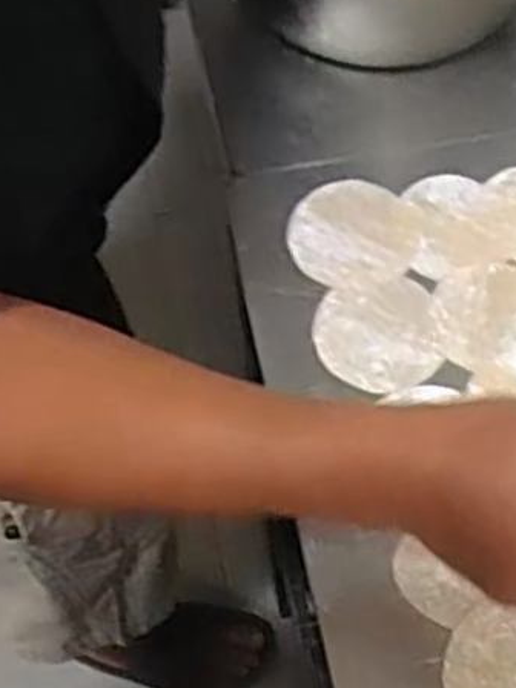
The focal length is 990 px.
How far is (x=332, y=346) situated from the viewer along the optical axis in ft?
2.01

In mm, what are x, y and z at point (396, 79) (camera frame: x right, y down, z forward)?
(99, -184, 728)

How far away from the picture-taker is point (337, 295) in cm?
62.4

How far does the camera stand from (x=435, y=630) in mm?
523

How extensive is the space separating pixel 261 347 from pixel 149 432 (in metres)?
0.21

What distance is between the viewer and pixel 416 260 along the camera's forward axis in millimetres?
631

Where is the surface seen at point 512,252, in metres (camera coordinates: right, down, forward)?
(0.162, -0.058, 0.636)

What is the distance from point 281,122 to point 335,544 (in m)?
0.30

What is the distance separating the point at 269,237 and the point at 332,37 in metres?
0.16

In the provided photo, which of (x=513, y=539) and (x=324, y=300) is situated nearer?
(x=513, y=539)

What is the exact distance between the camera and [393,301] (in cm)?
62.1

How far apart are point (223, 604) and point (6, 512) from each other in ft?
1.86

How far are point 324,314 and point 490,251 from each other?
11.6 cm

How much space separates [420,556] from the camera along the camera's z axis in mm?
524

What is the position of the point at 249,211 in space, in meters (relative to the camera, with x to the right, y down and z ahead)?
(-0.004, -0.083, 0.657)

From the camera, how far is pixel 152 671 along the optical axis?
1227mm

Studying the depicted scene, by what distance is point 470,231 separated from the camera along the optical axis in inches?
25.28

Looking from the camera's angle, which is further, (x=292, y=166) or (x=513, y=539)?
(x=292, y=166)

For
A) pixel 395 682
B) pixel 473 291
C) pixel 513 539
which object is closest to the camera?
pixel 513 539

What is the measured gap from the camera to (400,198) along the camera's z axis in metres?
0.66

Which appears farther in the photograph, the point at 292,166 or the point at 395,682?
the point at 292,166

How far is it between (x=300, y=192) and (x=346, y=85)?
102mm

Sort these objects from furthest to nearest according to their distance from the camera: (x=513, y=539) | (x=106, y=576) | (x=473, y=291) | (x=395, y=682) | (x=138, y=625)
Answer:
1. (x=138, y=625)
2. (x=106, y=576)
3. (x=473, y=291)
4. (x=395, y=682)
5. (x=513, y=539)
